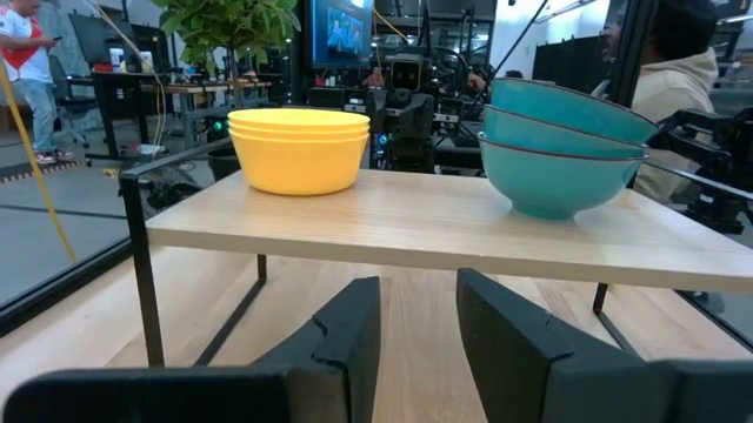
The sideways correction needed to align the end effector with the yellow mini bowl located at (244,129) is 0.111 meters to the left.
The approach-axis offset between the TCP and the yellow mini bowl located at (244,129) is 0.189 meters.
